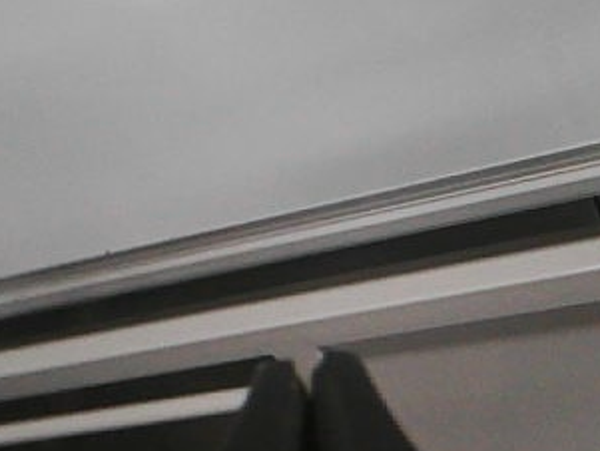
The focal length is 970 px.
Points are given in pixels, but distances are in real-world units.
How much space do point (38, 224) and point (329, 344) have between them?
0.124m

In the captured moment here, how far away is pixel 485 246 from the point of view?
0.359 m

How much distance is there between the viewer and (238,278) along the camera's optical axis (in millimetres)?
381

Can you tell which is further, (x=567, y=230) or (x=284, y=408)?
(x=567, y=230)

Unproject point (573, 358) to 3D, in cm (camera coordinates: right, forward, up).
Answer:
(11.1, 39.9, -5.3)

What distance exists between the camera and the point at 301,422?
9.6cm

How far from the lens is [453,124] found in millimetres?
302

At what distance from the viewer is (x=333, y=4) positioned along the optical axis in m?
0.274

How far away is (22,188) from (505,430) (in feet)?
0.793

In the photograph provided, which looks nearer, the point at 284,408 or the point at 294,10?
the point at 284,408

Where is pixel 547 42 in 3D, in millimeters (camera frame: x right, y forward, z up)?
(71, 276, 52)

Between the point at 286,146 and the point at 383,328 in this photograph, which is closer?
the point at 286,146

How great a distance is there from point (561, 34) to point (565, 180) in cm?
5.1

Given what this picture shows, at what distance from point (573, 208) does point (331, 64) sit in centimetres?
10.6

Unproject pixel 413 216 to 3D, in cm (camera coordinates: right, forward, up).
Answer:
(3.8, 32.7, 0.3)

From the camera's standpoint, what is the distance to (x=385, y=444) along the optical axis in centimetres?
9.1

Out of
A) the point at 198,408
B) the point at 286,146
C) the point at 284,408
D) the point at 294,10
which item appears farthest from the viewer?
the point at 198,408

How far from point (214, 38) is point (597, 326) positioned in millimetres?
192

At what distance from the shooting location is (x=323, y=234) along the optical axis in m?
0.342

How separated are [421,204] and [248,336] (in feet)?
0.355

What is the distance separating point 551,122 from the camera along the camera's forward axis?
296mm

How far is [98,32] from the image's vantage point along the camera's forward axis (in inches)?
11.46

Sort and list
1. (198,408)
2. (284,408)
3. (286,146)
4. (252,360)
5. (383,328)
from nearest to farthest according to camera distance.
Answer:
1. (284,408)
2. (286,146)
3. (383,328)
4. (252,360)
5. (198,408)
